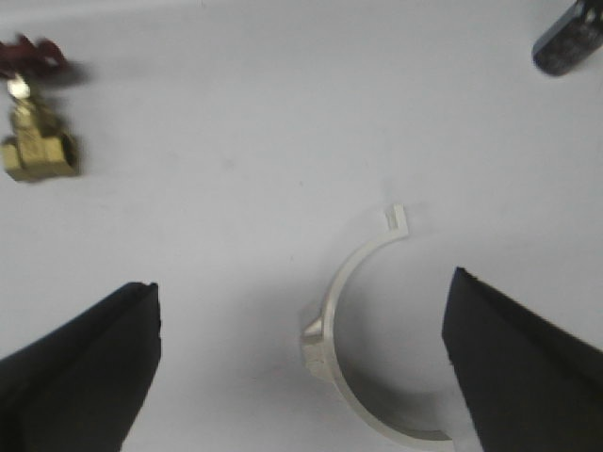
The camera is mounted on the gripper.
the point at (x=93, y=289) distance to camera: 0.271 meters
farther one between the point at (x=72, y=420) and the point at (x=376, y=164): the point at (x=376, y=164)
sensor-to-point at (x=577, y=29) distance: 0.280 meters
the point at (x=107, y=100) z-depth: 0.293 meters
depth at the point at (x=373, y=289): 0.279 meters
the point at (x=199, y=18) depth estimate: 0.308 meters
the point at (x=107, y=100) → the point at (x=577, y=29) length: 0.291 meters
